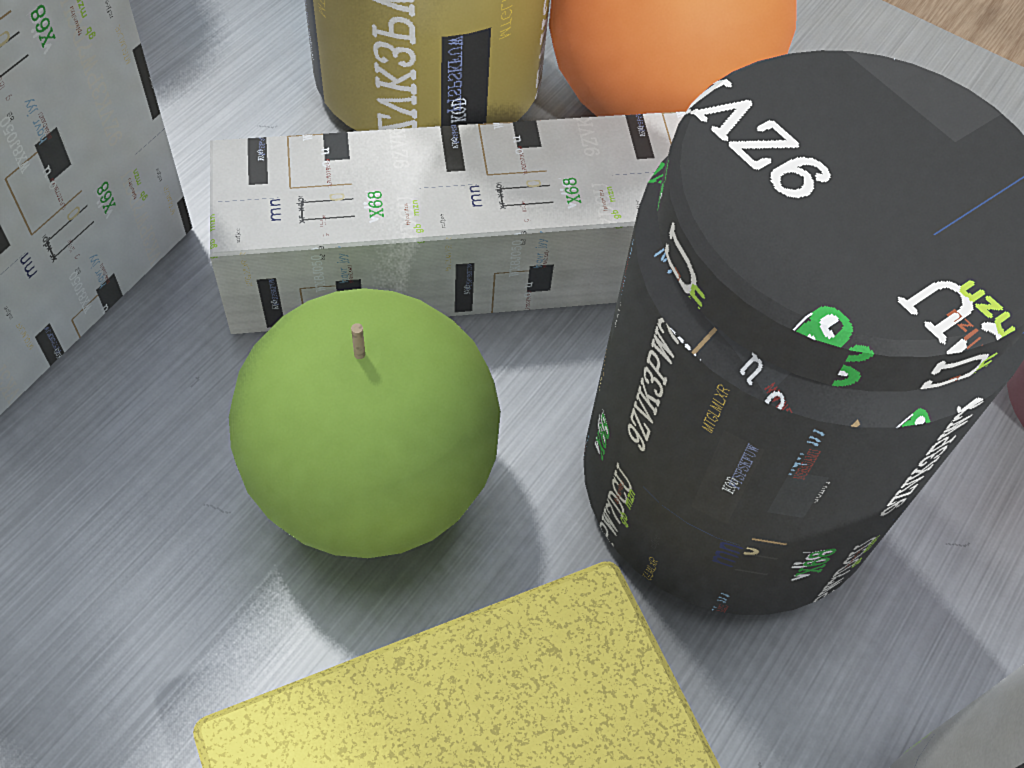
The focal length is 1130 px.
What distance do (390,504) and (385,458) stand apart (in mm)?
11

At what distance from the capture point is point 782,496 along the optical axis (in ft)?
0.743

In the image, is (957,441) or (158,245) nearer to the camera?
(957,441)

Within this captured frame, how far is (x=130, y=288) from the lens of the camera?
0.328 metres

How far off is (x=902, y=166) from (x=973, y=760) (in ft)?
0.354

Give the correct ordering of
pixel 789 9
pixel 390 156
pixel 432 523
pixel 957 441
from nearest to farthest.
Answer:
pixel 957 441
pixel 432 523
pixel 390 156
pixel 789 9

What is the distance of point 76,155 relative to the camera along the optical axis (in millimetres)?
281

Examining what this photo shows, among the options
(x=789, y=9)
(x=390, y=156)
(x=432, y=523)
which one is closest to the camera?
(x=432, y=523)

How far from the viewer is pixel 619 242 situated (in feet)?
1.021

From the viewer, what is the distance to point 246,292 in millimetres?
307

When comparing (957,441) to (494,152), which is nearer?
(957,441)

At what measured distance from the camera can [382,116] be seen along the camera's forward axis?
1.140 ft

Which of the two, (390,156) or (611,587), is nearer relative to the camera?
(611,587)

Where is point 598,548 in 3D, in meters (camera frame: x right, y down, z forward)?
(0.022, 0.043, 0.294)

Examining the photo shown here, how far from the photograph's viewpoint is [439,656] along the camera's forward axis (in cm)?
25.0

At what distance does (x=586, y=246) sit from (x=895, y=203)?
0.118 m

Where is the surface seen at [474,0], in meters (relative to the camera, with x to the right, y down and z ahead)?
(-0.010, -0.105, 0.312)

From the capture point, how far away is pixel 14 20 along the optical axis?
24.3cm

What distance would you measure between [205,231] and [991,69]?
27.6cm

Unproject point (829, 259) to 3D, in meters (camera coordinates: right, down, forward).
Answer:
(0.055, -0.021, 0.196)

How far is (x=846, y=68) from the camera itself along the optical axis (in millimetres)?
221

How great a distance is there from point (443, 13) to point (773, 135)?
0.441ft

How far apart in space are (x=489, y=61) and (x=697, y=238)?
0.516 feet
